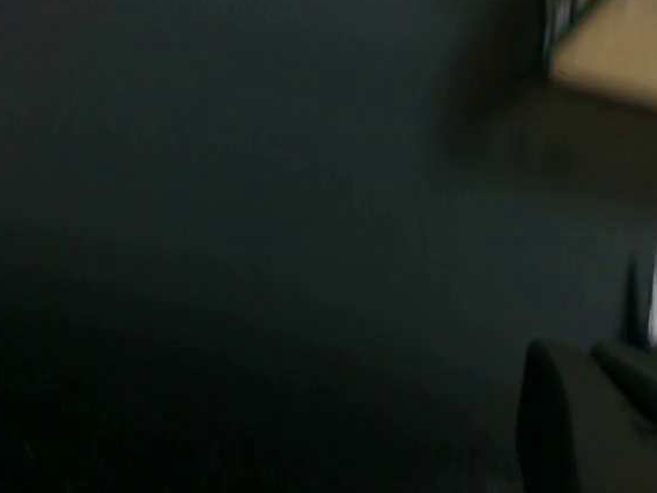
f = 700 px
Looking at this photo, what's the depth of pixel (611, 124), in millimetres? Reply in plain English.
The distance between the lens and pixel (611, 124) is 397 mm.

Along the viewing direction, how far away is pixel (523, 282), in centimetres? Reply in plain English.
Relative to the camera, pixel (523, 282) sits at a depth of 34.6 cm.

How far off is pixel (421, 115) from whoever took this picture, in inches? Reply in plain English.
Measured from the camera, pixel (421, 115) is 14.5 in away.

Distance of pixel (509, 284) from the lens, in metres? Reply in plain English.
Pixel (509, 284) has a depth from the camera of 0.344 m.

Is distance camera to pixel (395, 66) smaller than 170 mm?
no

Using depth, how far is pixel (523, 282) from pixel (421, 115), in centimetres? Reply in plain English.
Pixel (523, 282) and pixel (421, 115) sit about 10.1 cm from each other.

